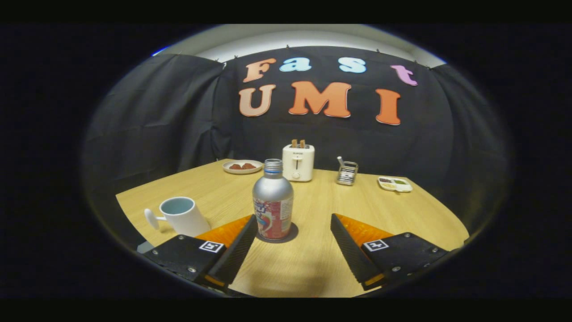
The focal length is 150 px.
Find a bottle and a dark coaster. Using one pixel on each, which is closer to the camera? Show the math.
Bottle: pixel (273, 201), depth ≈ 20.0 cm
Dark coaster: pixel (290, 235), depth ≈ 27.4 cm
Compare the depths: 20.0 < 27.4
Closer: bottle
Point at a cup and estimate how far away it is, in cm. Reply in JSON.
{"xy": [181, 216], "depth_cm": 17.4}
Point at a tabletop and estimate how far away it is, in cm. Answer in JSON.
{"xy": [313, 210], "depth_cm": 38.5}
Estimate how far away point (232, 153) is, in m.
1.009
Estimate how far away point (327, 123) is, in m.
0.755
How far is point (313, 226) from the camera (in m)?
0.315
